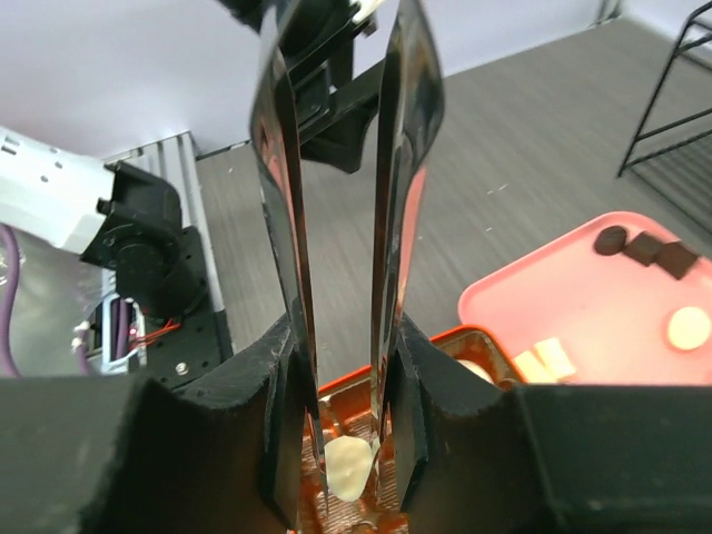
How far from the camera would you say the surface at column 273, row 283 is?
A. 31 cm
B. 46 cm
B. 46 cm
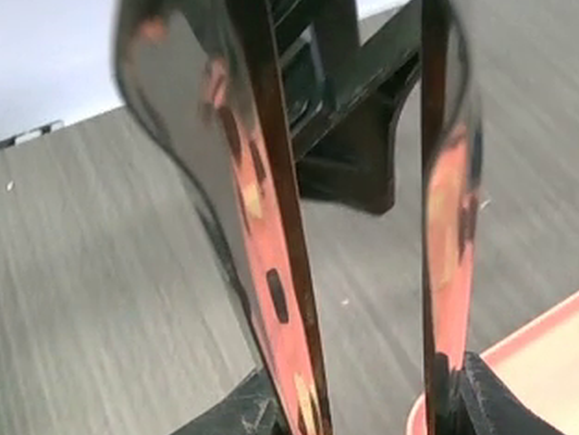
How far from the camera would you say the surface at column 463, row 411 is?
A. 16 cm
B. 10 cm
B. 10 cm
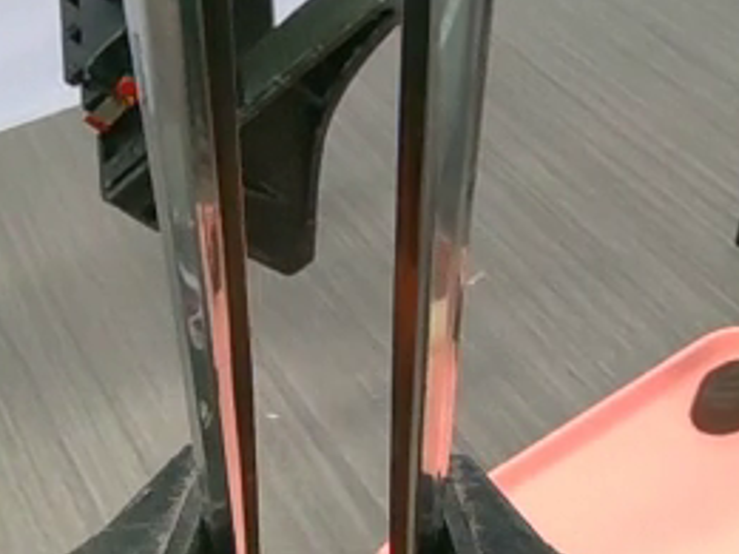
How far from the camera would you say the surface at column 598, row 393 is?
A. 46 cm
B. 197 cm
C. 75 cm
D. 121 cm
A. 46 cm
